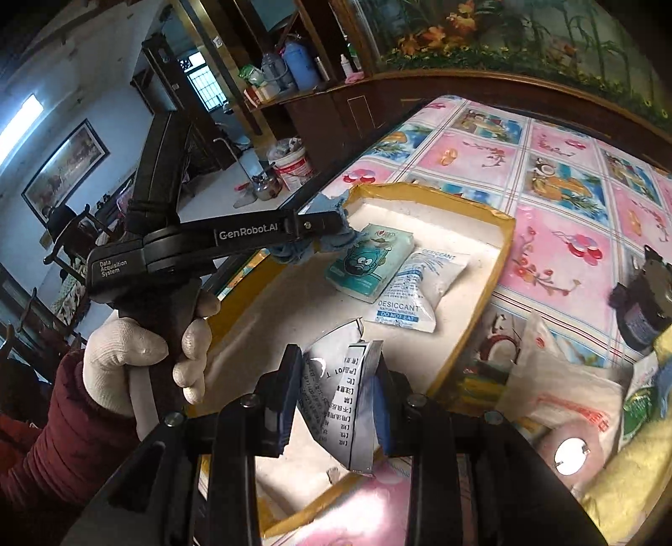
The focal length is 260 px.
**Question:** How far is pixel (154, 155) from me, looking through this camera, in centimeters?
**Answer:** 10.3 centimeters

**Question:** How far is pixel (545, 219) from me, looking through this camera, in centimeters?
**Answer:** 20.2 centimeters

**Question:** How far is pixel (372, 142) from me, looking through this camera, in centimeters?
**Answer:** 40.2 centimeters

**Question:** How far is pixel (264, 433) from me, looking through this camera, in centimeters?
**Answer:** 6.9 centimeters

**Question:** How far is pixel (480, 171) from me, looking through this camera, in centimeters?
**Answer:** 27.9 centimeters

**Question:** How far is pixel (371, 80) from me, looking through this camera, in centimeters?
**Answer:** 104.1 centimeters

